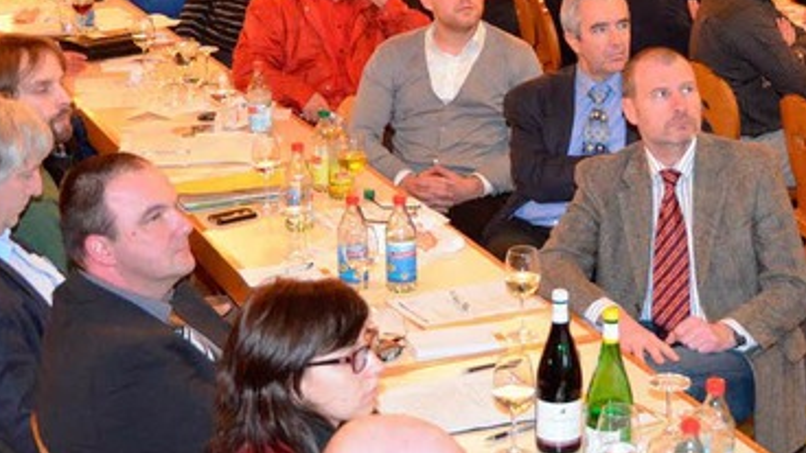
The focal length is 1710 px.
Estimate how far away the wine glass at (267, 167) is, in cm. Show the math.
Opposite edges: (263, 132), (270, 213)
True size ≈ 24.3 cm
Apparent size = √((270 − 263)² + (213 − 132)²) = 81 px
Distance = focal length × true size ÷ apparent size = 1710 × 24.3 ÷ 81 = 513.0 cm
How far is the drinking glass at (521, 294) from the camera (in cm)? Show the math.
Opposite edges: (516, 245), (523, 350)
True size ≈ 23.9 cm
Apparent size = √((523 − 516)² + (350 − 245)²) = 105 px
Distance = focal length × true size ÷ apparent size = 1710 × 23.9 ÷ 105 = 389.2 cm
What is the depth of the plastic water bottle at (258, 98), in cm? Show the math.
Opposite edges: (256, 69), (261, 133)
True size ≈ 21.0 cm
Apparent size = √((261 − 256)² + (133 − 69)²) = 64 px
Distance = focal length × true size ÷ apparent size = 1710 × 21.0 ÷ 64 = 561.1 cm
